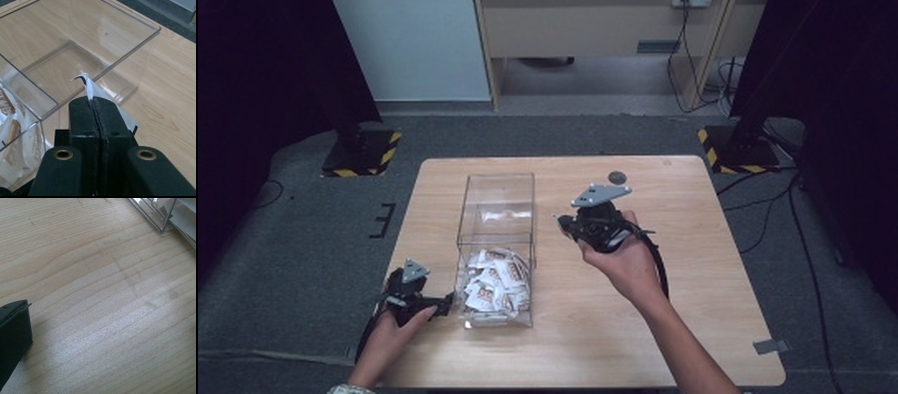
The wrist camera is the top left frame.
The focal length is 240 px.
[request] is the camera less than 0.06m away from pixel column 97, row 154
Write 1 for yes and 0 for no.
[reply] 0
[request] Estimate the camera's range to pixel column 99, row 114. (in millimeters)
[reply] 94mm.
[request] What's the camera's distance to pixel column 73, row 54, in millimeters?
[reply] 409mm.
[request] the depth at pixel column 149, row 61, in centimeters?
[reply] 42.0cm.
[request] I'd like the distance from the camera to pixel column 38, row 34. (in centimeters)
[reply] 36.3cm.
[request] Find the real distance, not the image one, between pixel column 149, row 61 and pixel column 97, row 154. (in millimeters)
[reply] 359mm.
